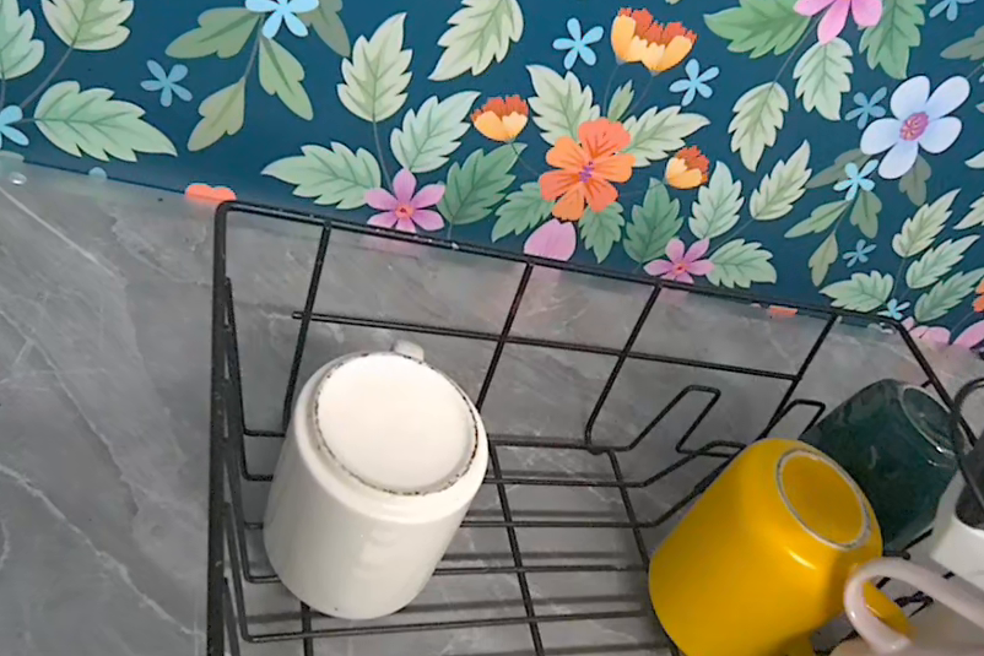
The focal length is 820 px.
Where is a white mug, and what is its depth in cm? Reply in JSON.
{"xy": [389, 448], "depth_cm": 33.5}
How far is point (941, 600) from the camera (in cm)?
31.5
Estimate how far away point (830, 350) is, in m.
0.734
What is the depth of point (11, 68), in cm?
47.0
